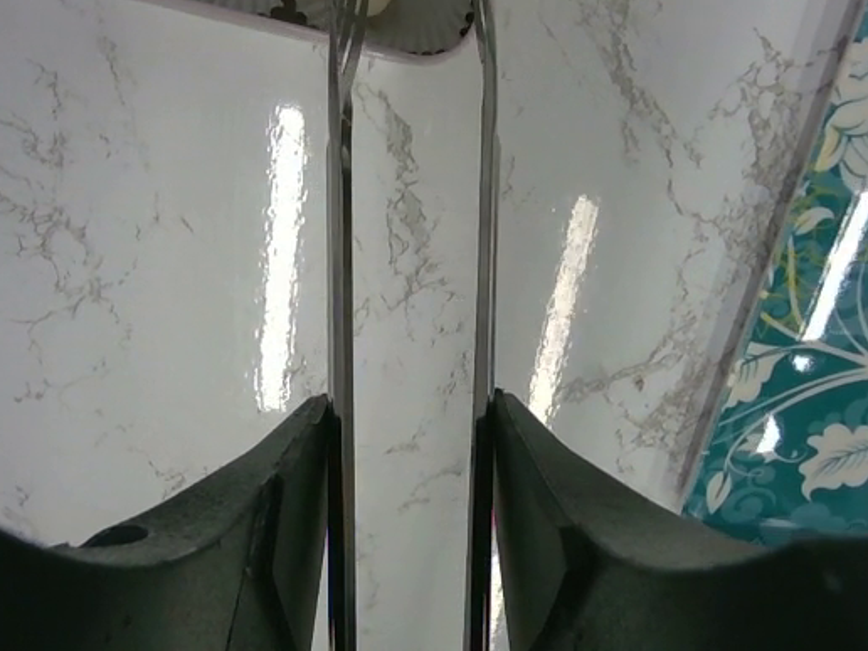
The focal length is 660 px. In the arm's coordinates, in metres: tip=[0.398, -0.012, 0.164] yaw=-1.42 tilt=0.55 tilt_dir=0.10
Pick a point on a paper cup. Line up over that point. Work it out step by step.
Paper cup: pixel (433, 2)
Where the gripper would land: (402, 255)
Gap right in the image ~ 0.012 m
Gap up in the image ~ 0.100 m
Image right, in the arm's axes = (cos(yaw), sin(yaw)) = (cos(-1.42), sin(-1.42)) = (0.150, -0.989)
Image up, in the arm's axes = (-sin(yaw), cos(yaw)) = (0.989, 0.150)
Move = gap right * image right + gap up * image up = 0.012 * (0.150, -0.989) + 0.100 * (0.989, 0.150) = (0.101, 0.003) m
New position = tip + move = (0.398, -0.012) + (0.101, 0.003) = (0.499, -0.009) m
Distance to move = sqrt(0.101**2 + 0.003**2) = 0.101 m
Lined up to begin with (within 0.02 m)? 0.101 >= 0.02, so no
